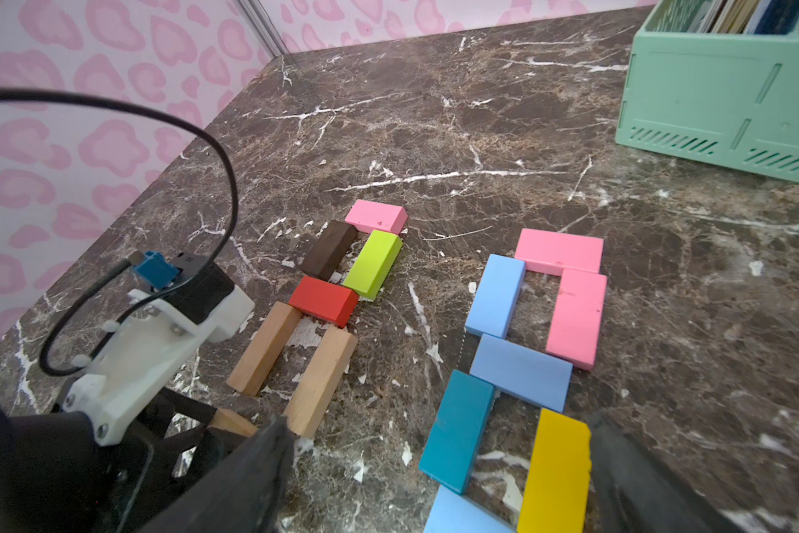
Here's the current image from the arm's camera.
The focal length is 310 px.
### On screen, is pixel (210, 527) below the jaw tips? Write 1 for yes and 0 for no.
1

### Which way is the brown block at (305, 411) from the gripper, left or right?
left

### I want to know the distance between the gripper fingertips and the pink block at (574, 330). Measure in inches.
5.5 inches

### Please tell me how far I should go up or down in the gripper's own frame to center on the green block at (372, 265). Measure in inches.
down by 1.8 inches

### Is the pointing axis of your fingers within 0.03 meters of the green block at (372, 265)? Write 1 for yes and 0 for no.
0

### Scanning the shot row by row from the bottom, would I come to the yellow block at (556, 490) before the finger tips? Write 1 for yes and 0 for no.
1

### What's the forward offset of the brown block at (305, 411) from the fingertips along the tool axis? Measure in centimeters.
9.6 centimeters

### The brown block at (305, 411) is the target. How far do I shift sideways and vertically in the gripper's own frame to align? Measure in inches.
left by 4.0 inches, down by 4.4 inches

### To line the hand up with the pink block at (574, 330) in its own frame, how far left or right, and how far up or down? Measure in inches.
right by 3.5 inches, down by 1.7 inches

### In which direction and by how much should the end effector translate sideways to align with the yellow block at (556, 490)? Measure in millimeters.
right by 63 millimeters

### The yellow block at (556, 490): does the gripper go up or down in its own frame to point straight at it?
down

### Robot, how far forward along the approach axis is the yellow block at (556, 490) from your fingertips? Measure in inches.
1.3 inches

